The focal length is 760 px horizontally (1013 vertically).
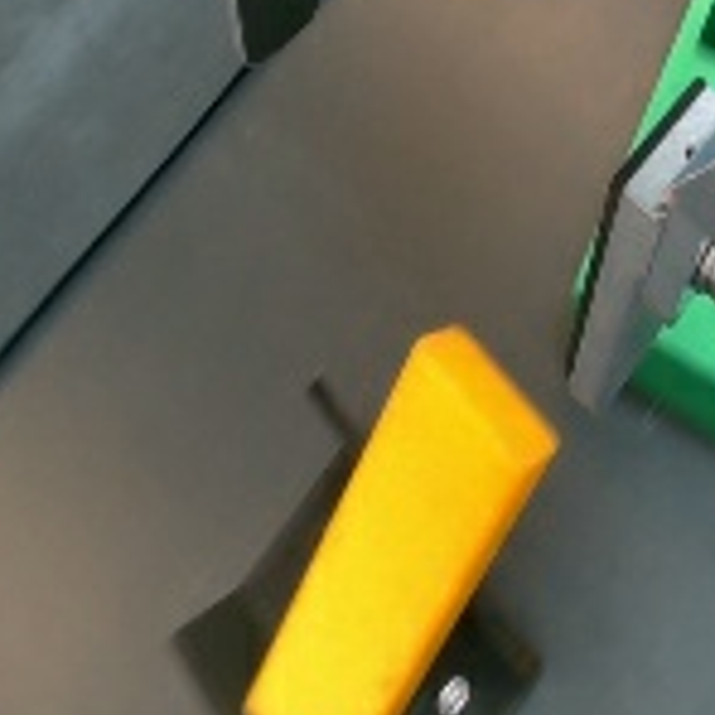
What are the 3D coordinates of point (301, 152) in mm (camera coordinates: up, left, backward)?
(87, 31, -422)

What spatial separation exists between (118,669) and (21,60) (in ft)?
0.791

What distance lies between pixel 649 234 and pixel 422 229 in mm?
289

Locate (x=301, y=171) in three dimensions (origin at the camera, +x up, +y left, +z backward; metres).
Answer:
(0.078, 0.030, -0.419)

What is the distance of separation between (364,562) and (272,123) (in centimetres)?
22.5

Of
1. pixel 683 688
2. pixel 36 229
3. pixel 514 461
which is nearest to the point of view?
pixel 514 461

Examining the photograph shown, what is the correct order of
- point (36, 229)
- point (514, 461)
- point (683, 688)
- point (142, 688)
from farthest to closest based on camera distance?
point (36, 229), point (142, 688), point (683, 688), point (514, 461)

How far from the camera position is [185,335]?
16.11 inches

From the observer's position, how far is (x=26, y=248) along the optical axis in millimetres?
416

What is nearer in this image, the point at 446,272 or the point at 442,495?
the point at 442,495

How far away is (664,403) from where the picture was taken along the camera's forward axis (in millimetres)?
348

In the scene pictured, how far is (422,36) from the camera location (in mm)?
424

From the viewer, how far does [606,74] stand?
1.296ft

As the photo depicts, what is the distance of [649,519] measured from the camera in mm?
338

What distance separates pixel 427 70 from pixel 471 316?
0.114 m

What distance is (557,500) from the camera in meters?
0.349

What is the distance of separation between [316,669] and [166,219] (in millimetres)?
219

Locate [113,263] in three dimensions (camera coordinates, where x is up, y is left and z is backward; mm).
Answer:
(40, 137, -429)

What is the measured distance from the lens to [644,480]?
1.124ft

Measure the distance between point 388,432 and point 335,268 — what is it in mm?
149

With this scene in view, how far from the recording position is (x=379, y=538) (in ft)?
0.893

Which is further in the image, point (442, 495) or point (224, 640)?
point (224, 640)

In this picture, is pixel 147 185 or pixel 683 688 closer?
pixel 683 688
